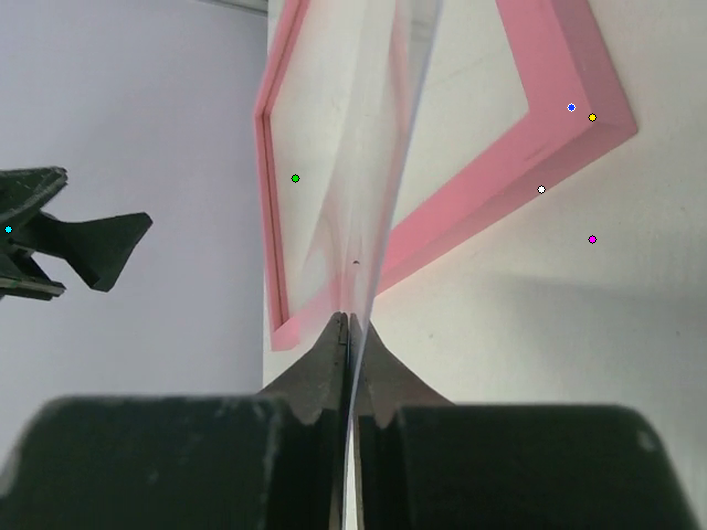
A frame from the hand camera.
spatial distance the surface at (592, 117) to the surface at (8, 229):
0.32 m
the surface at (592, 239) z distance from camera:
0.15 m
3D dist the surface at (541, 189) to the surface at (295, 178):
0.36 m
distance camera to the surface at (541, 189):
0.17 m
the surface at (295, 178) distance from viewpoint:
0.49 m
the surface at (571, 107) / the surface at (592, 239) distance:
0.05 m
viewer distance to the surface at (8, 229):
0.26 m
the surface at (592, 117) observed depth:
0.13 m
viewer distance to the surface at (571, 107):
0.14 m
